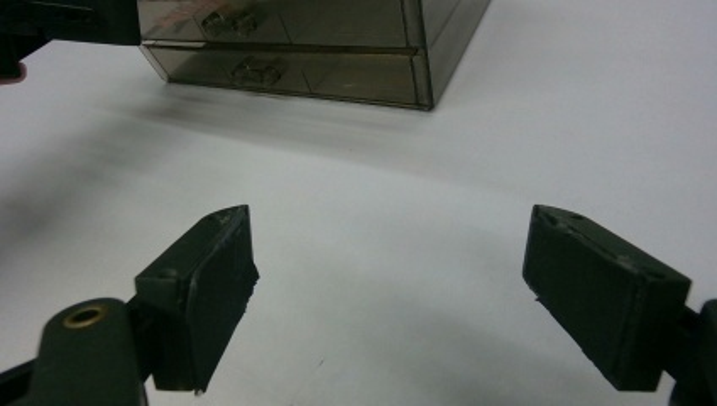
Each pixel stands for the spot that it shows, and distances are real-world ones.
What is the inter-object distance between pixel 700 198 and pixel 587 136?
1.85 inches

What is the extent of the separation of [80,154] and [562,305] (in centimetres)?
31.5

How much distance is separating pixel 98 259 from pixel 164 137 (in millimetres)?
95

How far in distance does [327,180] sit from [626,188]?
0.129m

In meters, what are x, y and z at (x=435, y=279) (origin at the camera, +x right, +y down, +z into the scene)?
(0.030, 0.029, 0.139)

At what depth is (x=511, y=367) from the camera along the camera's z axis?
0.115 metres

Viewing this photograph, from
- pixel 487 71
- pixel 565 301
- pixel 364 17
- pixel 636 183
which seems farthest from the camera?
pixel 487 71

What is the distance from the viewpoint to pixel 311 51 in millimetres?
203

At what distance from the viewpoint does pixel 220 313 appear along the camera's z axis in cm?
7.3

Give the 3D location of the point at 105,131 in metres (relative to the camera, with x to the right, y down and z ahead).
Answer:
(-0.192, -0.055, 0.278)

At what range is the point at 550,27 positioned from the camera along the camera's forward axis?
21.9cm

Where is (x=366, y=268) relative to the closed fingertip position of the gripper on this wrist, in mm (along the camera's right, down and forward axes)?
(-5, 18, 38)

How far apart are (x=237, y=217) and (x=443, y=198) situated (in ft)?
0.330

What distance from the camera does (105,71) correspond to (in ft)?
1.160

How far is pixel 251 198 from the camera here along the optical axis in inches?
7.58

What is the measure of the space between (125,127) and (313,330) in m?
0.232

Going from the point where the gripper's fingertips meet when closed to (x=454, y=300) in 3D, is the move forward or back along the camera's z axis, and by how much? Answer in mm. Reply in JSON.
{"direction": "forward", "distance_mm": 21}

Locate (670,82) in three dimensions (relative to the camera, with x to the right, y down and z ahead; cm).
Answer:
(14.6, -5.7, 17.0)

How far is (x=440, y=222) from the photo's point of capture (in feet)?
0.507

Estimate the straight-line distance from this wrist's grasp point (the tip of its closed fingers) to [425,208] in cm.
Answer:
5.3

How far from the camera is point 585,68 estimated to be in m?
0.190

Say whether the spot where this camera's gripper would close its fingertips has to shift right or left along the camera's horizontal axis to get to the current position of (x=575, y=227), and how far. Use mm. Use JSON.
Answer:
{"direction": "right", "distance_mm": 38}

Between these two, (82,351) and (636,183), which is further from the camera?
(636,183)

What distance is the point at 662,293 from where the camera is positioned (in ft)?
0.199

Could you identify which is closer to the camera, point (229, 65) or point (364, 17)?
point (364, 17)

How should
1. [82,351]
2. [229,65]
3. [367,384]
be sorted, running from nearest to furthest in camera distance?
[82,351] → [367,384] → [229,65]
